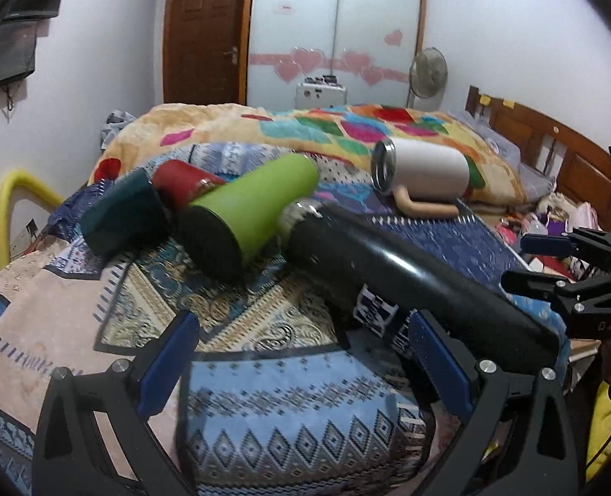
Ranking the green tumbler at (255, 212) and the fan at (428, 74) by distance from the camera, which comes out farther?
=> The fan, I'd say.
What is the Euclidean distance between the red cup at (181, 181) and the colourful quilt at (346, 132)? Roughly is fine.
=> Close to 0.62 metres.
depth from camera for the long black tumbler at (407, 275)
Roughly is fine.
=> Its depth is about 0.13 metres.
